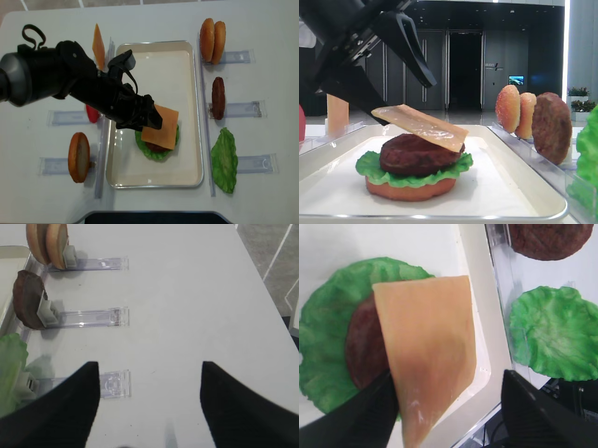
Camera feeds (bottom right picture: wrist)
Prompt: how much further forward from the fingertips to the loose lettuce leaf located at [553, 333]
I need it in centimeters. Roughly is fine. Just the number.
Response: 13

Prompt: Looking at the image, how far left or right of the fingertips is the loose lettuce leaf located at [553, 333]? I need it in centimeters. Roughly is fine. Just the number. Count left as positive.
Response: -12

